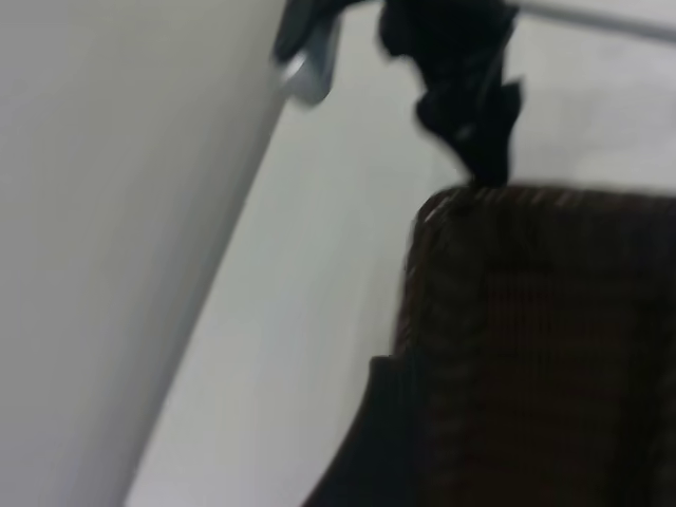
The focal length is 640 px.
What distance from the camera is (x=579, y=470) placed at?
460 mm

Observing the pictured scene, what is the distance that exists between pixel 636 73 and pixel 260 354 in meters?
0.432

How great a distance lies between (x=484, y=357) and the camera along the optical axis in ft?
1.695

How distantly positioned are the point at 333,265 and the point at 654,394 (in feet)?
1.013

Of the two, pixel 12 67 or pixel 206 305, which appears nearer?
pixel 12 67

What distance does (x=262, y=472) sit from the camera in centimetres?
60.2

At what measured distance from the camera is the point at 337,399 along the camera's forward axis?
1.949 ft

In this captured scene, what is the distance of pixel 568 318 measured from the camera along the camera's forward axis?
50.1cm

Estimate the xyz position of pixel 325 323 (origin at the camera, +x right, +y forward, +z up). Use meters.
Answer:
(-0.019, 0.627, -0.061)

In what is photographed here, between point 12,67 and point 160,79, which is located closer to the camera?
point 12,67

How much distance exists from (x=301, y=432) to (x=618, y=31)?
0.467 meters

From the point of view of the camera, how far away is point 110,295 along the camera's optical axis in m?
0.664

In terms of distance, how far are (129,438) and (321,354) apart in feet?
0.877

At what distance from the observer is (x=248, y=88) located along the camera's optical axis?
772 mm

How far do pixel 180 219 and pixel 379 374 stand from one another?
0.638 metres

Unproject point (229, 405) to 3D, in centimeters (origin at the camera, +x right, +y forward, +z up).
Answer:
(-11.4, 64.3, -14.3)

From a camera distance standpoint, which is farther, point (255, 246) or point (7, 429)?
point (255, 246)

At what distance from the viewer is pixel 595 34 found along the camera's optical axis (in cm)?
60.2

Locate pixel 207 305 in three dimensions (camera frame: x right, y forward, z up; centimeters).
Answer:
(-14.8, 69.8, -4.8)

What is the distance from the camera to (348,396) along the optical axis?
0.590 meters

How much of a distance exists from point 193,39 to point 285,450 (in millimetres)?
431
